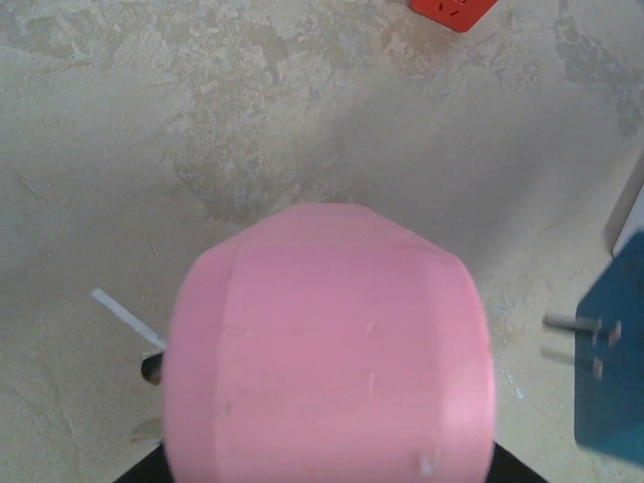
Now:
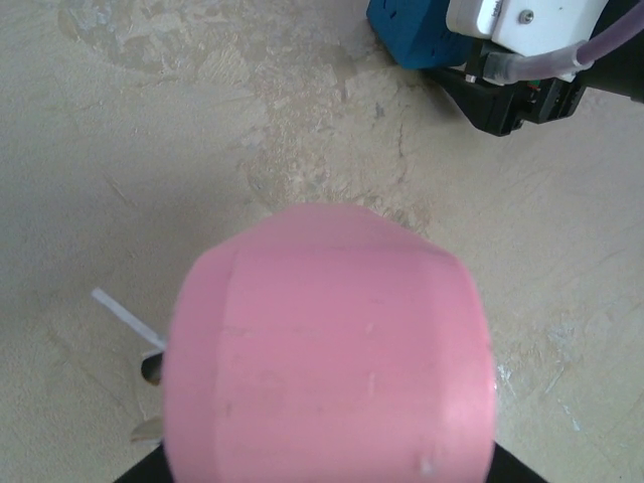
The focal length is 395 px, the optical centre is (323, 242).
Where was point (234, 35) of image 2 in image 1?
[154, 16]
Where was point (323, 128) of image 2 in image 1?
[254, 112]
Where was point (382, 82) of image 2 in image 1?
[316, 63]
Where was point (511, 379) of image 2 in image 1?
hidden
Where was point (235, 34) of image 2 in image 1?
[155, 15]
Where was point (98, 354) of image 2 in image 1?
[13, 362]
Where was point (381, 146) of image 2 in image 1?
[317, 129]
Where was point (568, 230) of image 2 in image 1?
[507, 206]
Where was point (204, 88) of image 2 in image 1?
[122, 73]
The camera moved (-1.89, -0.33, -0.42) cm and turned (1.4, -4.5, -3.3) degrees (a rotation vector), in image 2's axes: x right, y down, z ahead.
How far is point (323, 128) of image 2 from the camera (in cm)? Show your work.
In image 1: (254, 112)
Lens distortion: small
Without the rotation = (254, 112) rotated by (-1.4, 4.5, 3.3) degrees = (293, 121)
Disparity in x = 293 - 323 = -30 px
Pixels from centre = 293 - 323 = -30 px
Depth = (focal length * move right - pixels from centre * move ahead) / disparity = (395 * (-1.89) - (-30) * (-0.42)) / (-30) = (-746.55 - 12.6) / (-30) = -759.15 / (-30) = 25.3 cm
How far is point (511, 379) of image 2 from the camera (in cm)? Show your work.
In image 1: hidden, so can't triangulate
Depth by eye ~ 25.5 cm
